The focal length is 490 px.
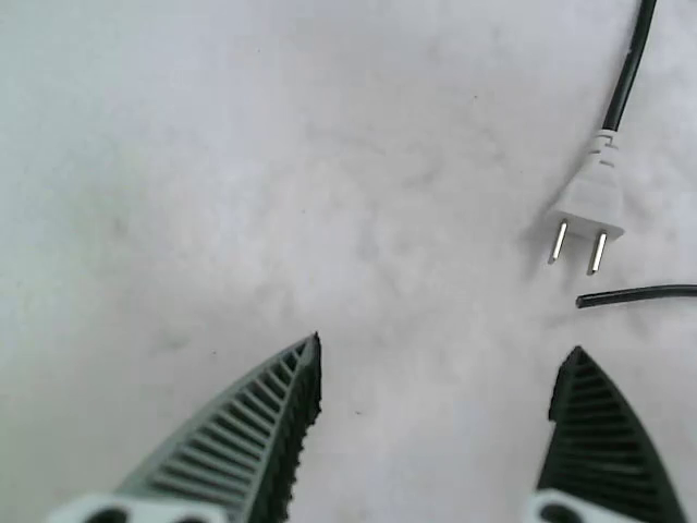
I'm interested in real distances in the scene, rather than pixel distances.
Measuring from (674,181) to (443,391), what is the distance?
0.096 meters

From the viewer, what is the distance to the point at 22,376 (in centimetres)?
16.9

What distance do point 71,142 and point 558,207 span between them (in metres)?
0.169

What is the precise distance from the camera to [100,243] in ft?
0.570

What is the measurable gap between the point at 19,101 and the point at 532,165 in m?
0.187

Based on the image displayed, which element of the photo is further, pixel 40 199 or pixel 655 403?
pixel 40 199

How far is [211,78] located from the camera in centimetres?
17.9

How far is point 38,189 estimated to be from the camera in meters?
0.180

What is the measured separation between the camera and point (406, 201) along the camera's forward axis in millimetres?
162

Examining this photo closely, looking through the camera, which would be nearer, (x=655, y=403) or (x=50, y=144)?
(x=655, y=403)

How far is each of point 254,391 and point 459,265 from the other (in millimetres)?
83

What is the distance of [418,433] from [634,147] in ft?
0.364

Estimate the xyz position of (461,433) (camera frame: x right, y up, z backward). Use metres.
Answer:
(0.037, -0.053, -0.149)

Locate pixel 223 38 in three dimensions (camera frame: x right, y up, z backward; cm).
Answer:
(-4.1, 7.8, -18.0)

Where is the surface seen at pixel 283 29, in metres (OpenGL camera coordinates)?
(-0.019, 0.080, -0.178)

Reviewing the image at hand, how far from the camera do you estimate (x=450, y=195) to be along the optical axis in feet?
0.527

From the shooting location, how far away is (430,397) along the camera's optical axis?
0.151m

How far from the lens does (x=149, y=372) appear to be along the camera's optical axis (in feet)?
0.536

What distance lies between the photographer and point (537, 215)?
156 millimetres

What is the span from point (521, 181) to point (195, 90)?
117mm
